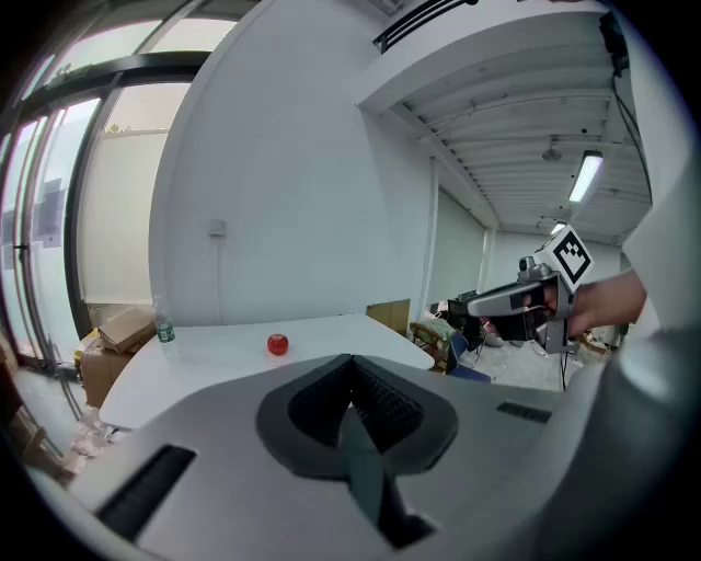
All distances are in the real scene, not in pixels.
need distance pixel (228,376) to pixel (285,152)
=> About 108.2cm apart.
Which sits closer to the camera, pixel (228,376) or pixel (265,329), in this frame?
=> Pixel (228,376).
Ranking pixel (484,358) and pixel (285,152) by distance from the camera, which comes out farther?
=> Pixel (484,358).
